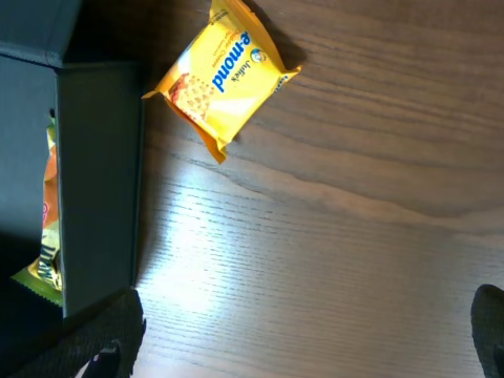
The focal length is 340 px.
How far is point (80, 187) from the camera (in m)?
0.17
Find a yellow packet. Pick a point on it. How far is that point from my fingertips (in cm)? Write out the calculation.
Where the fingertips would meet: at (300, 312), depth ≈ 9.5 cm
Yellow packet: at (228, 71), depth ≈ 18.7 cm
Forward = object depth - fingertip depth = 18.7 - 9.5 = 9.2 cm
Right of the fingertips ≈ -4.0 cm
Down from the fingertips ≈ -9.8 cm
Distance = sqrt(forward^2 + right^2 + down^2) = sqrt(9.2^2 + (-4.0)^2 + (-9.8)^2) = 14.0 cm
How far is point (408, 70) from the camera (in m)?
0.21
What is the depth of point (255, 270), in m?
0.26
